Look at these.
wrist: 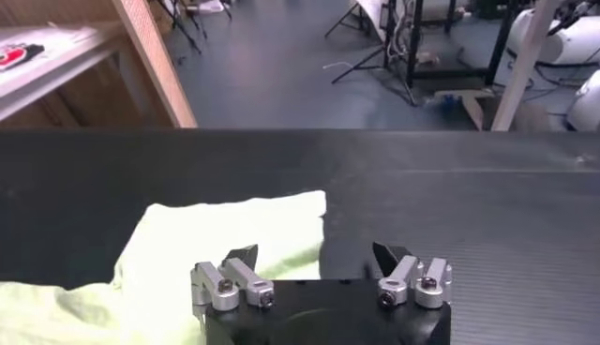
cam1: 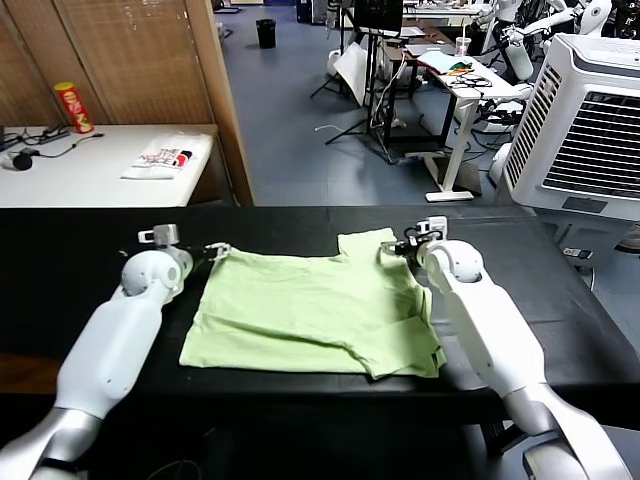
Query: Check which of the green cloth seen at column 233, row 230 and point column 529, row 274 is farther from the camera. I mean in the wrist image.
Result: The green cloth seen at column 233, row 230 sits farther back.
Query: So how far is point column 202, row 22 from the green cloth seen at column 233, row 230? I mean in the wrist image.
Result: 419.7 cm or so.
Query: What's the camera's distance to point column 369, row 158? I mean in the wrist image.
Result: It's roughly 31.8 cm from the lens.
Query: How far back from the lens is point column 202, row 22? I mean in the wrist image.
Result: Roughly 378.7 cm.
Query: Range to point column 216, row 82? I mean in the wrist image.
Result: Looks like 245.6 cm.
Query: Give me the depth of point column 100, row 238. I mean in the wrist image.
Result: The camera is 27.8 cm from point column 100, row 238.
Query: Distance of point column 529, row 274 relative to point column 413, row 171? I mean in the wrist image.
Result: Straight line: 12.4 cm.
